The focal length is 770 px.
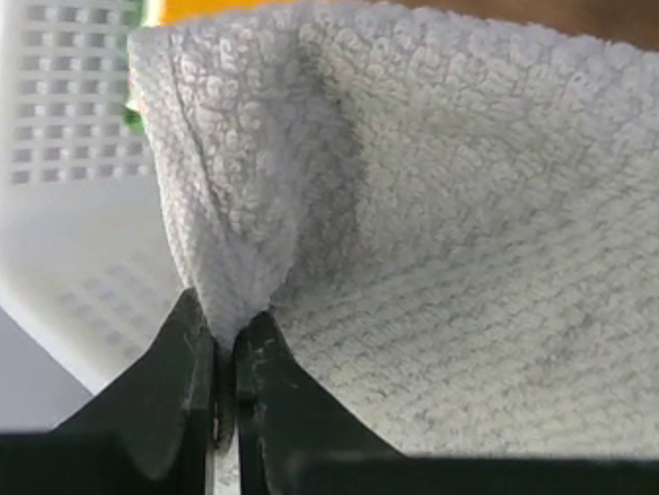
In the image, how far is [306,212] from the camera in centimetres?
14.8

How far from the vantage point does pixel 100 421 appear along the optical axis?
0.269 ft

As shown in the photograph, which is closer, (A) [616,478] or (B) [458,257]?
(A) [616,478]

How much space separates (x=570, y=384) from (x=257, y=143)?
7.8cm

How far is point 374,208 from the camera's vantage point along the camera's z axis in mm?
154

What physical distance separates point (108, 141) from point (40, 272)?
6.7 centimetres

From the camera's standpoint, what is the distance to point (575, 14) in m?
0.23

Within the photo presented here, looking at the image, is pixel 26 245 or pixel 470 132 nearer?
pixel 470 132

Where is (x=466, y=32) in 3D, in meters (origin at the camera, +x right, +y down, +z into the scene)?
(0.023, -0.037, 0.134)

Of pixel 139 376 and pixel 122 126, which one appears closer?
pixel 139 376

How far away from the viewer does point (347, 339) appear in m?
0.16

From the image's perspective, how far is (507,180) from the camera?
0.492ft

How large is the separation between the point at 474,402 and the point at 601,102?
63mm

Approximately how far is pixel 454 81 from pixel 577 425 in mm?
72

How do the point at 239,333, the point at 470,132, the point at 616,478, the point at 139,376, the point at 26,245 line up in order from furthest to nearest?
the point at 26,245 > the point at 470,132 > the point at 239,333 > the point at 139,376 > the point at 616,478

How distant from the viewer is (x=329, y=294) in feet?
0.51

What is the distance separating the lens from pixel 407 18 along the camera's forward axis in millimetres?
132

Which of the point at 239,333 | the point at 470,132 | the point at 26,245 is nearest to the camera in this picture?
the point at 239,333

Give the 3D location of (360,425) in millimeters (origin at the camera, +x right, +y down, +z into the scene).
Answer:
(3, 19, 86)

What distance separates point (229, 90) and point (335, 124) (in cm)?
2.4

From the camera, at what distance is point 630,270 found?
0.498ft

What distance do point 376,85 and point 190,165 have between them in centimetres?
3.7

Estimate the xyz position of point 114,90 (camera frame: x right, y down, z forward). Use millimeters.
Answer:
(-96, -70, 329)
